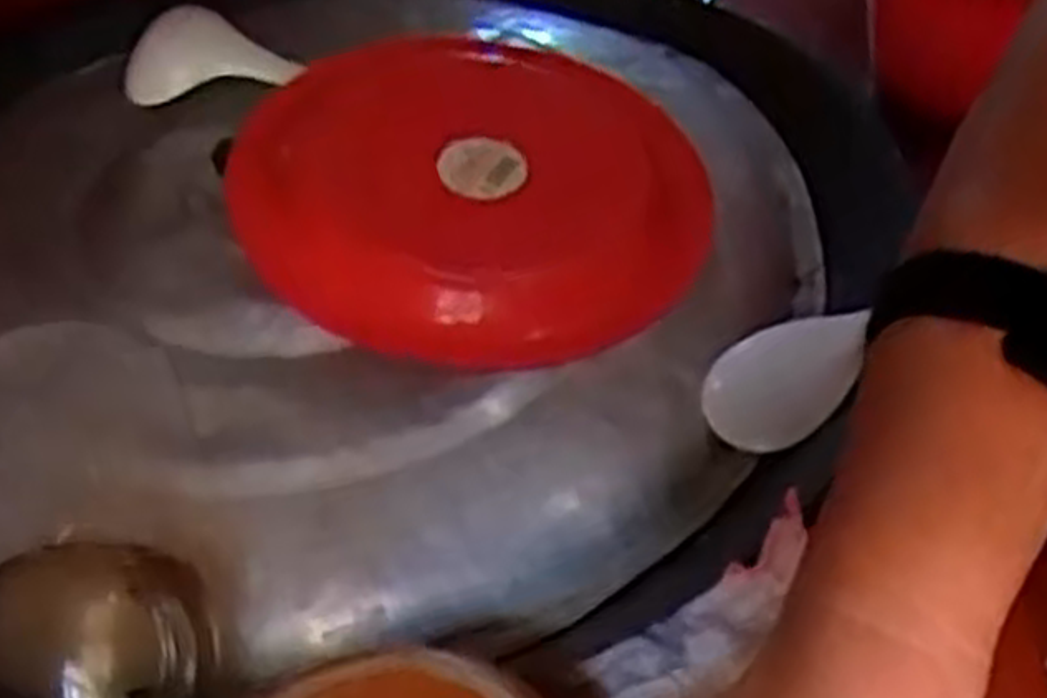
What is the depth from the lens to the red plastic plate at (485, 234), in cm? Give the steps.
Edges: (226, 162), (712, 243)
True size parallel to the image plane ≈ 27.2 cm
Apparent size = √((712 − 226)² + (243 − 162)²) = 493 px
Focal length ≈ 1290 px
Distance from the camera = focal length × true size / apparent size = 1290 × 27.2 / 493 = 71.2 cm
